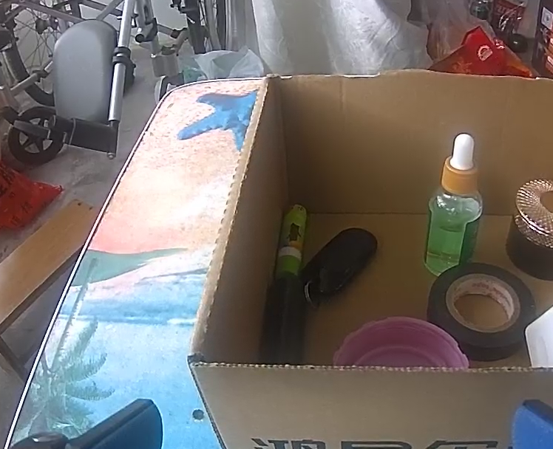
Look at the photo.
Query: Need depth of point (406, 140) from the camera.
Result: Point (406, 140) sits 36.5cm from the camera.
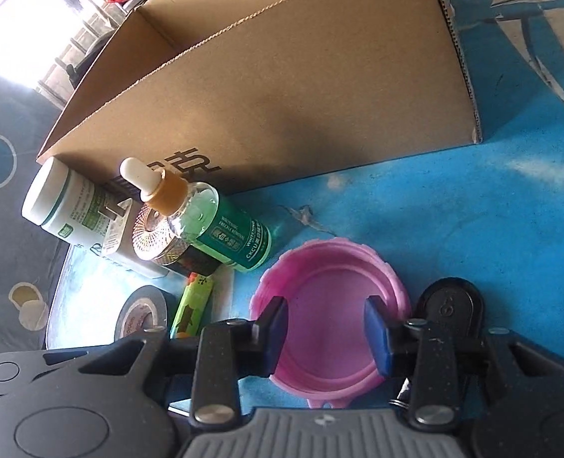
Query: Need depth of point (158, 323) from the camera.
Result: Point (158, 323) sits 24.1cm from the camera.
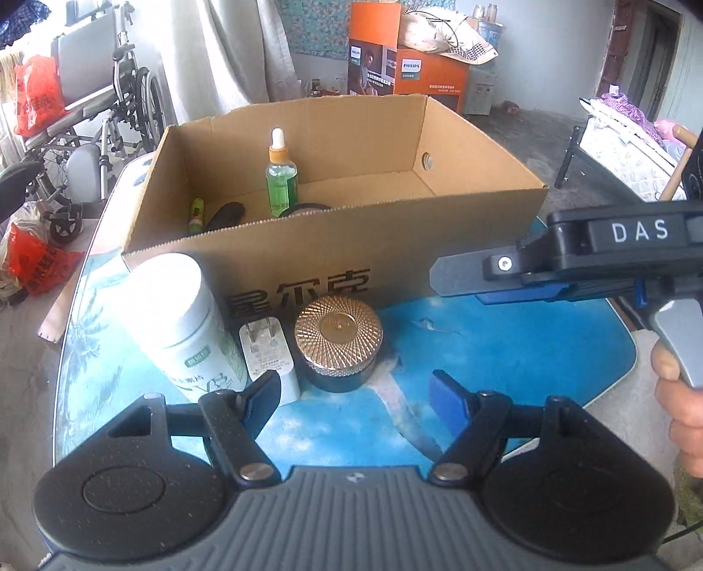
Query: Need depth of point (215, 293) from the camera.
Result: Point (215, 293) sits 20.0cm from the camera.
